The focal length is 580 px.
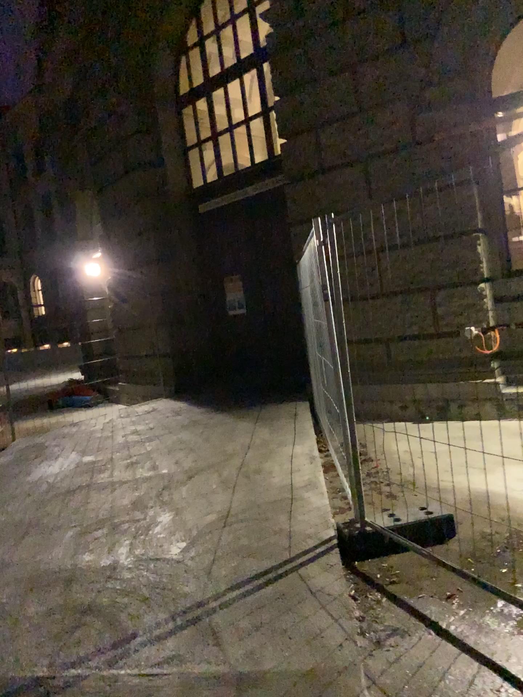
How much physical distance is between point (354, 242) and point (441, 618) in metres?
1.90

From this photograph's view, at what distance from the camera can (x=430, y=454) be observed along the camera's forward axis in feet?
9.07

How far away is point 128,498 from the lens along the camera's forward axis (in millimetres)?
4438

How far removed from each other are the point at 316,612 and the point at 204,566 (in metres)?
0.78

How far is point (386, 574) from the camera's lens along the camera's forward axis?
3.04 metres

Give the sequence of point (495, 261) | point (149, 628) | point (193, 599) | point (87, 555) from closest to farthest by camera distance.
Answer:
point (495, 261) < point (149, 628) < point (193, 599) < point (87, 555)

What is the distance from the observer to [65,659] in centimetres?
252

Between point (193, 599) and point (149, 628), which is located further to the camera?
point (193, 599)

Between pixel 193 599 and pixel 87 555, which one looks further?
pixel 87 555

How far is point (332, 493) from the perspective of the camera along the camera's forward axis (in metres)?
4.00

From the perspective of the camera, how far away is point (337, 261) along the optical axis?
335 cm

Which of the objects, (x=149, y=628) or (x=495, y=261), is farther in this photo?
(x=149, y=628)

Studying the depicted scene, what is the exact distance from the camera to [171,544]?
3.53 metres

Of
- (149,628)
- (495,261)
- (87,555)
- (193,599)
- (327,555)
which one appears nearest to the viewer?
(495,261)

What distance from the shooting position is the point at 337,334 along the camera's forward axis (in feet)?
11.4

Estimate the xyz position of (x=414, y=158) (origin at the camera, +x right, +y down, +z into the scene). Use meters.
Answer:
(0.70, -0.83, 2.63)

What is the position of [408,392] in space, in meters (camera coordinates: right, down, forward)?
(0.74, 0.25, 2.88)

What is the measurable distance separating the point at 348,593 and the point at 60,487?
302 centimetres

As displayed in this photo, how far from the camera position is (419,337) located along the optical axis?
274cm

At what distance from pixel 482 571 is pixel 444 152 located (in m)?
1.89

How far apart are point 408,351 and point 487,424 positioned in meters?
0.59

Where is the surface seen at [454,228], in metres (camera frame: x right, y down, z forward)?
(0.81, -0.47, 2.43)

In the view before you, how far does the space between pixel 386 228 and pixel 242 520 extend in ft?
6.78
